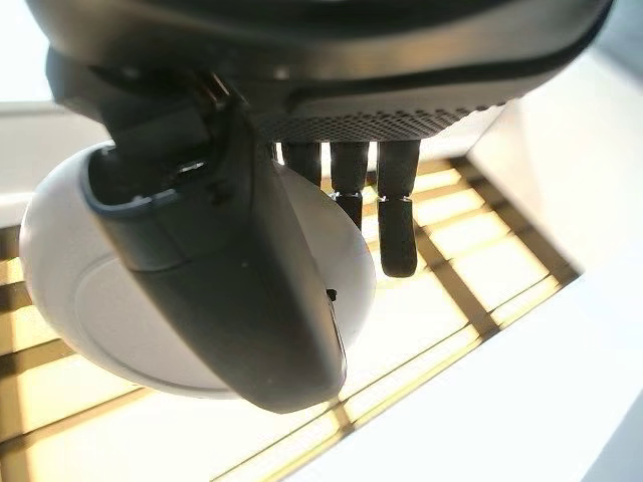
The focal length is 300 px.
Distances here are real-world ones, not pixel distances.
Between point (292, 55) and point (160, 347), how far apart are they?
13.9cm

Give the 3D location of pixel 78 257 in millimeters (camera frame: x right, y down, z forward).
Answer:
(-90, 2, 115)

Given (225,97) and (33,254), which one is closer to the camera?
(225,97)

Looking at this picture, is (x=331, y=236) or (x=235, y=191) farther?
(x=331, y=236)

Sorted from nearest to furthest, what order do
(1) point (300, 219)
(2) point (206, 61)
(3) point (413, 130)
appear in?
(2) point (206, 61) < (3) point (413, 130) < (1) point (300, 219)

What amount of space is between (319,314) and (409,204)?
0.09 meters

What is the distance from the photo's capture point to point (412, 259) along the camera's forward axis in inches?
6.00

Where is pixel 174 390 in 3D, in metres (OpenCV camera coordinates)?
(-0.074, 0.070, 0.155)

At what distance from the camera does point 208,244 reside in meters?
0.06

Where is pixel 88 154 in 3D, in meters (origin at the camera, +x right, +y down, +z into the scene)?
(-0.050, -0.021, 0.066)

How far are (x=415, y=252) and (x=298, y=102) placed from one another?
110mm

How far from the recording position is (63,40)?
0.04m

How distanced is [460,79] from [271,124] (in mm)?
39

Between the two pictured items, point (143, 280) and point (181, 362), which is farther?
point (181, 362)

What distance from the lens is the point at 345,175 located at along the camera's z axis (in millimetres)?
153

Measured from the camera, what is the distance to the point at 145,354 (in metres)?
0.14

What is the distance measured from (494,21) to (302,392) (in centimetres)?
9.4

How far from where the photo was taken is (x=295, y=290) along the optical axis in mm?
76

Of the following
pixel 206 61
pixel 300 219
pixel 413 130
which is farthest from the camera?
pixel 300 219

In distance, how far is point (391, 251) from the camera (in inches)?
6.00

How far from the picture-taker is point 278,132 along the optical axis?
77mm

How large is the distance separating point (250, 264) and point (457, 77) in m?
0.05

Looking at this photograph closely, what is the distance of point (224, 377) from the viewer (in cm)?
8.3
